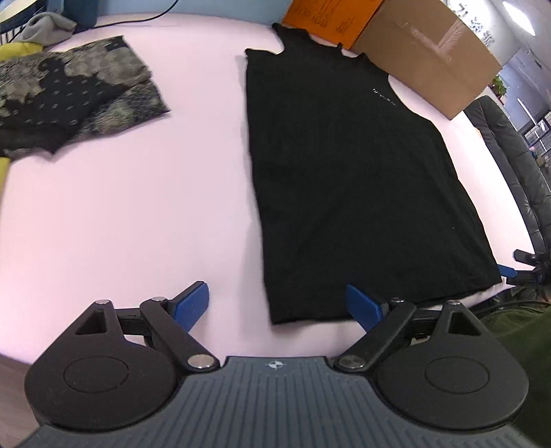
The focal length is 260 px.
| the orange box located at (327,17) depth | 46 centimeters |
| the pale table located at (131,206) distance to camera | 17 centimeters |
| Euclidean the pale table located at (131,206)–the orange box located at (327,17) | 63 centimeters |
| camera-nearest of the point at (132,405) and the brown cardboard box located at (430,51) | the point at (132,405) |
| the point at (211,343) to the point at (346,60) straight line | 60 centimeters |
